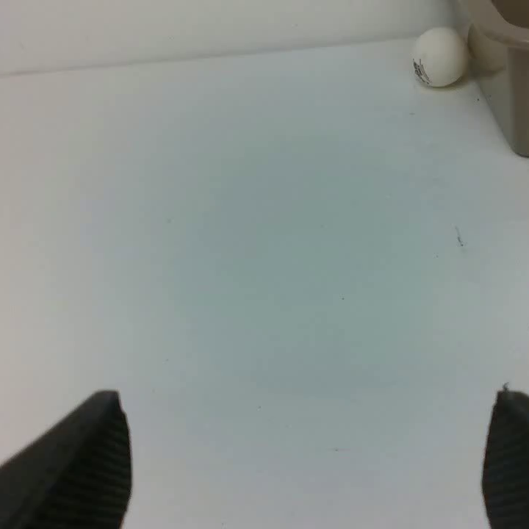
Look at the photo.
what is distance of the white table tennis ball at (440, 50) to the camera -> I'd say 467 mm.
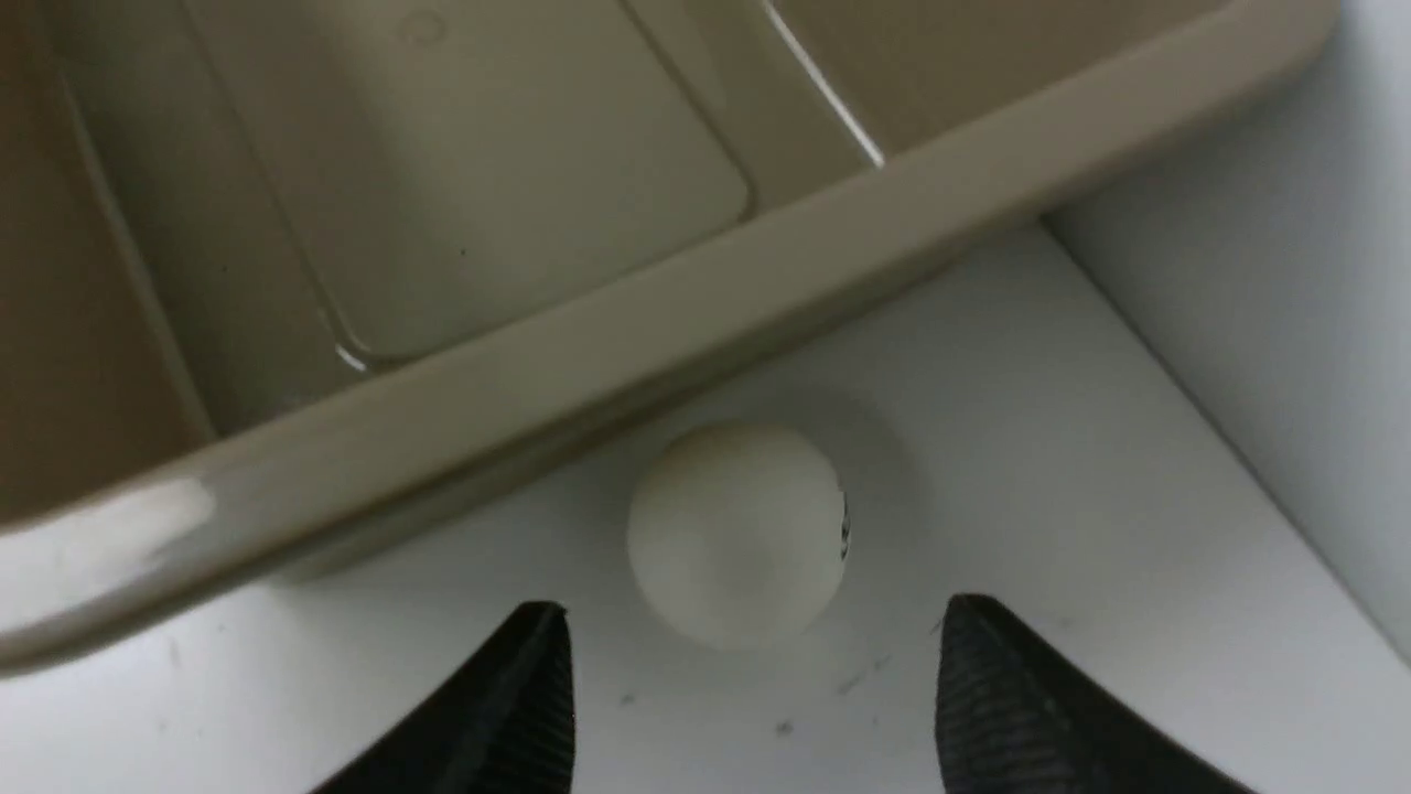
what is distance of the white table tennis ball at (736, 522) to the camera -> I'd say 171 mm.
